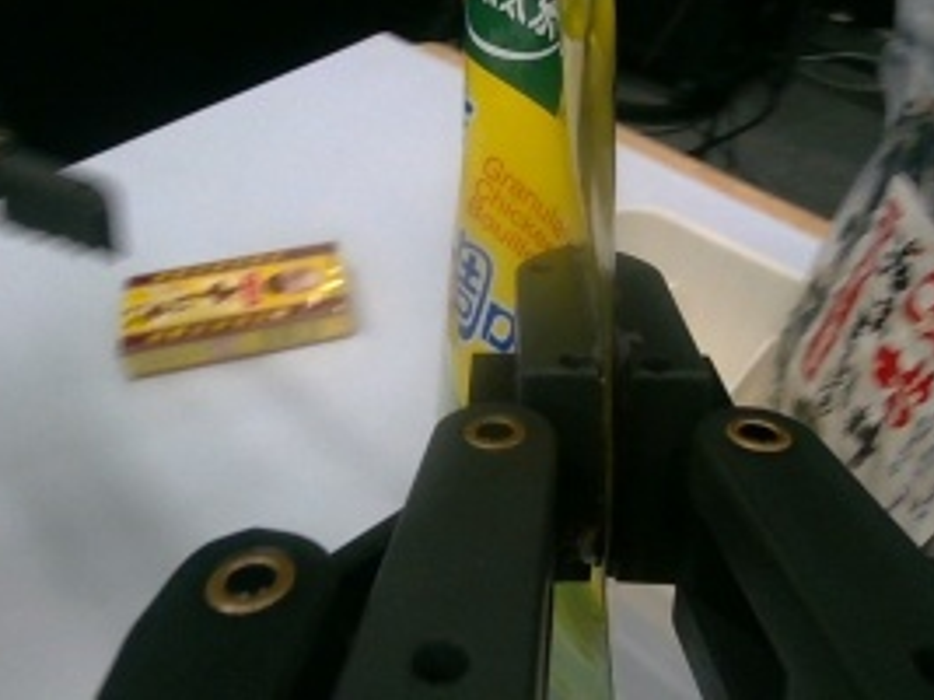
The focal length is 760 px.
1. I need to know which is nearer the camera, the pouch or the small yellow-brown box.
pouch
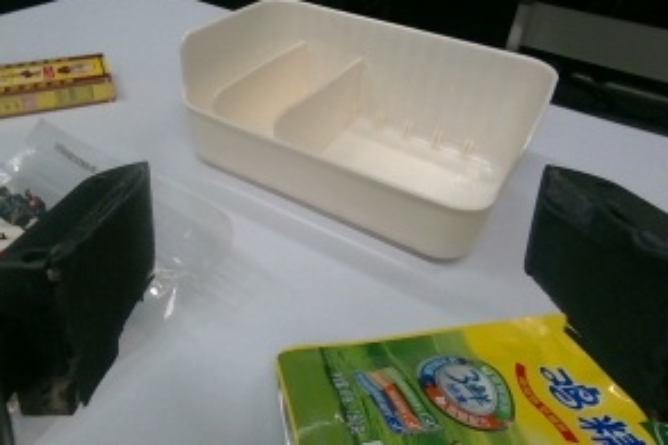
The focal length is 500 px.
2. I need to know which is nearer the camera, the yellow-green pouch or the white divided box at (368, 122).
yellow-green pouch
